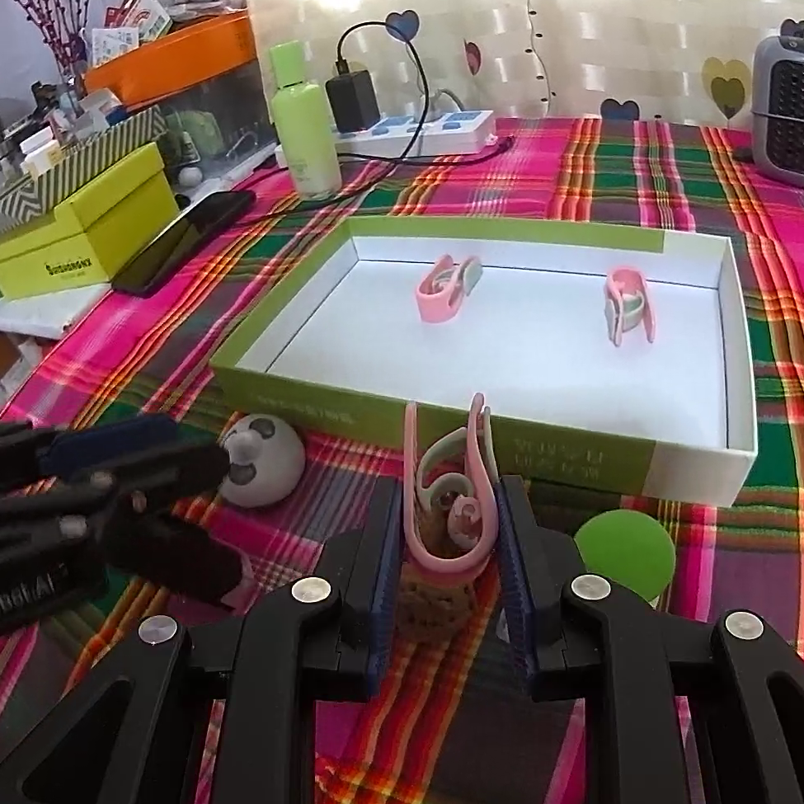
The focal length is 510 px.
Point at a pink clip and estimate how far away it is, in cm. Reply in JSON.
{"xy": [449, 282], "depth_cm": 27.5}
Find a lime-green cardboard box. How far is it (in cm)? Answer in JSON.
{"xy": [96, 229], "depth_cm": 40.9}
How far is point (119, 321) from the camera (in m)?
0.360
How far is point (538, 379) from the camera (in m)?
0.237
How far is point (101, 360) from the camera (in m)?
0.326
